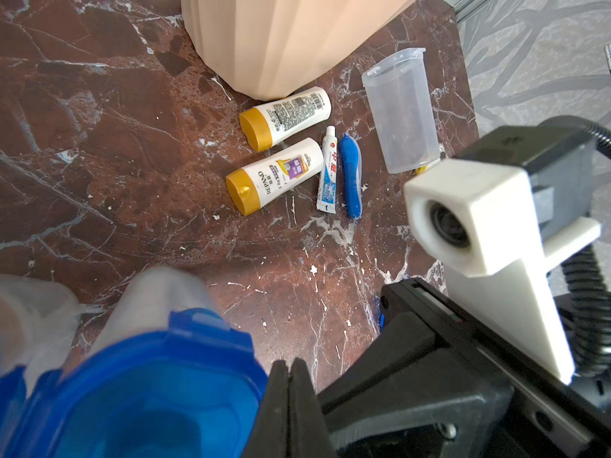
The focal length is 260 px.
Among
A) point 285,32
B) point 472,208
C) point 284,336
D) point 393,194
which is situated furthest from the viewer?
point 393,194

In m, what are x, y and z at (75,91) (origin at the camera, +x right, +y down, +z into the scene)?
(-0.190, -0.106, 0.197)

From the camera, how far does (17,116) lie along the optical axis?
0.176 meters

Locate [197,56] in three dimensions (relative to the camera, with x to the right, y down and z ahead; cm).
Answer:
(-11.4, -16.9, 26.0)

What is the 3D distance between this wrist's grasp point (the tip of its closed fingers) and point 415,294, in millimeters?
87

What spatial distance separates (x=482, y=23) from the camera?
2.165 ft

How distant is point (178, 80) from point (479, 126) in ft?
2.384

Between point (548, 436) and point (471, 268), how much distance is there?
2.54 inches

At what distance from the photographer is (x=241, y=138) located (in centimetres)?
27.9

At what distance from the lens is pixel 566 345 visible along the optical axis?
3.90 inches

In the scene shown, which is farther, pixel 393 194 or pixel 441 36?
pixel 441 36

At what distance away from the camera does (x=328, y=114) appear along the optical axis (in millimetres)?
330

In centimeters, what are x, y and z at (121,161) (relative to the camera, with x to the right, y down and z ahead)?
(-15.9, -5.5, 21.1)

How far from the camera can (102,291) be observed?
0.632 ft

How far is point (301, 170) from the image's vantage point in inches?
11.34

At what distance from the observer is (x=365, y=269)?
0.360 m

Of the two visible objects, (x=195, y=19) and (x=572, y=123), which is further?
(x=195, y=19)

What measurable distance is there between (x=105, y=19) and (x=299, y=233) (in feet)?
0.868

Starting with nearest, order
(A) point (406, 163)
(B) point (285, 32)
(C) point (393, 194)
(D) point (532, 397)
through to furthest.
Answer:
(D) point (532, 397), (B) point (285, 32), (A) point (406, 163), (C) point (393, 194)

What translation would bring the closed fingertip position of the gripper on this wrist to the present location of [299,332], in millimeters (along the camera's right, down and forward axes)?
(-1, 59, 194)

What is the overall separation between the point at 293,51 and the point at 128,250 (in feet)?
0.676

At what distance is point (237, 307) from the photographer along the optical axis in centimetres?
25.3

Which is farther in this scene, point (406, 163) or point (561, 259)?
point (406, 163)

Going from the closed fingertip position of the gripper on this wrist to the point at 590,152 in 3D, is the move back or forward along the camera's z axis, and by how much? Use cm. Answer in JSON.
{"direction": "back", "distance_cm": 1.9}

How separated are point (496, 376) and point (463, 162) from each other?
7.7 centimetres

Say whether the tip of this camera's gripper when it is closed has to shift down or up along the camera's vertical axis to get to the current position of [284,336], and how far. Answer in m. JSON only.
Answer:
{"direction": "down", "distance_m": 0.059}

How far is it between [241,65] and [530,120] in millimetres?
680
